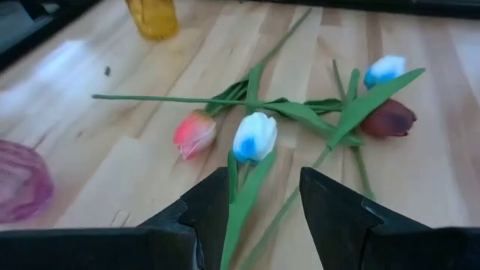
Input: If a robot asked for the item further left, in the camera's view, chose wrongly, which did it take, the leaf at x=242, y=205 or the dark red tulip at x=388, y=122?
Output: The dark red tulip.
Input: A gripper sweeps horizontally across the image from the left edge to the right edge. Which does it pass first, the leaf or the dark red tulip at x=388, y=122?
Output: The leaf.
